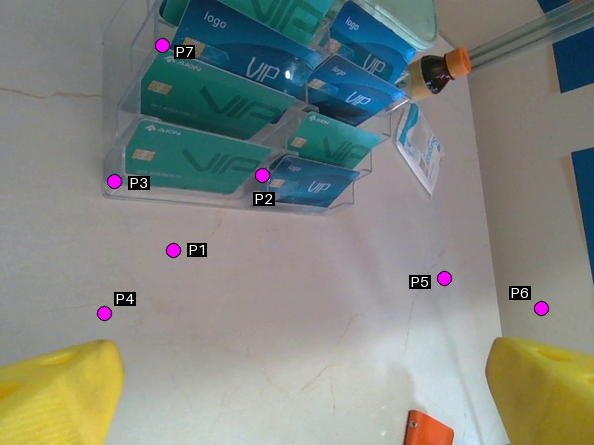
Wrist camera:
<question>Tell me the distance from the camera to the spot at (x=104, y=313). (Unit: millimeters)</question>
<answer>201 mm.</answer>
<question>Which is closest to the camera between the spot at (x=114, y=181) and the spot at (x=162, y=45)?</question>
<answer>The spot at (x=162, y=45).</answer>
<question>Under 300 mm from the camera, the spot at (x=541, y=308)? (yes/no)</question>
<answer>No.</answer>
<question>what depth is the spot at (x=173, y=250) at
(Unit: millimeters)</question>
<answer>234 mm.</answer>
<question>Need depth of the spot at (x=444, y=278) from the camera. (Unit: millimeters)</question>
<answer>495 mm.</answer>
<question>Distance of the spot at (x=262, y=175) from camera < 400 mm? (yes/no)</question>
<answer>Yes.</answer>
